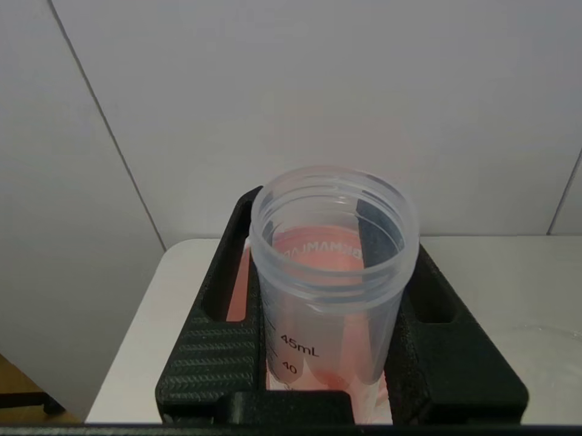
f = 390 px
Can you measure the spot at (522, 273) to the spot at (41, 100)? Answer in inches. Close to 17.5 in.
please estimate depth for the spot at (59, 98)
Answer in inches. Roughly 12.8 in from the viewpoint.
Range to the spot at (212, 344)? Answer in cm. 7.2 cm.
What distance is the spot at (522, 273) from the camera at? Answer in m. 0.348 m.
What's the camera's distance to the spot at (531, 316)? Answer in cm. Depth: 31.8 cm.
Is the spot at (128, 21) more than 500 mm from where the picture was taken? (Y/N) N
